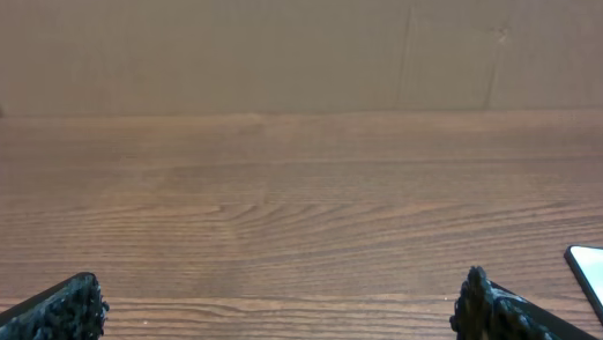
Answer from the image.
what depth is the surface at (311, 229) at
0.37 m.
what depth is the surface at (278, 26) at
0.54 m.
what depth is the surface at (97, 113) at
0.61 m.
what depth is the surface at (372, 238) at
0.36 m.
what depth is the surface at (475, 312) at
0.10 m.
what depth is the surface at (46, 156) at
0.50 m.
